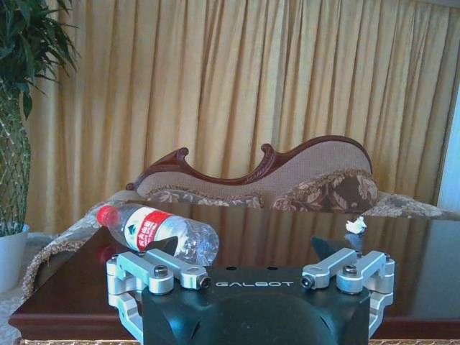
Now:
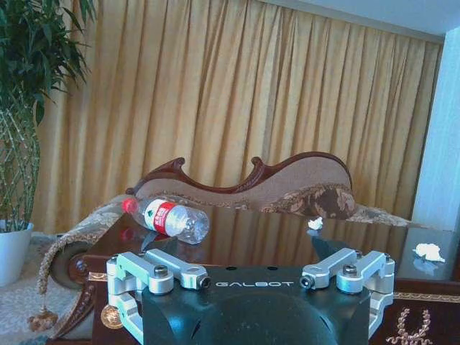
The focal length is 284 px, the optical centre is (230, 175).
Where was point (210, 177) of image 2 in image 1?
[217, 168]
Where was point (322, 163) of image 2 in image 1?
[339, 148]
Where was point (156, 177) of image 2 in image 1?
[158, 170]
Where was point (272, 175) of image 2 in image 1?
[285, 162]
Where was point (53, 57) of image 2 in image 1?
[35, 40]
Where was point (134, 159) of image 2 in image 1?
[135, 152]
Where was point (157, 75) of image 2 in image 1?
[154, 59]
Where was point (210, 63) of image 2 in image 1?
[211, 43]
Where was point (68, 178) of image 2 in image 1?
[66, 175]
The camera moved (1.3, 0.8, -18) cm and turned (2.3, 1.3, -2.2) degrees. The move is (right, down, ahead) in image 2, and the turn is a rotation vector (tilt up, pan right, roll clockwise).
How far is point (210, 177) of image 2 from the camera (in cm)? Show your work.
In image 1: (217, 168)
Lens distortion: small
Without the rotation = (217, 168) rotated by (-2.3, -1.3, 2.2) degrees = (211, 179)
Shift in y = 179 − 177 = 2 px, too small to triangulate
Estimated depth ≈ 260.5 cm
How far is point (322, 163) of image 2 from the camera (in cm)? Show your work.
In image 1: (339, 148)
Lens distortion: small
Without the rotation = (339, 148) rotated by (-2.3, -1.3, 2.2) degrees = (332, 164)
Shift in x = 332 − 322 = 10 px
Pixels from centre = 332 − 230 = 102 px
Depth = (focal length × move right − pixels from centre × move ahead) ÷ shift = (284 × 1.3 − 102 × (-18)) ÷ 10 = (369.2 − (-1836)) ÷ 10 = 2205.2 ÷ 10 = 220.5 cm
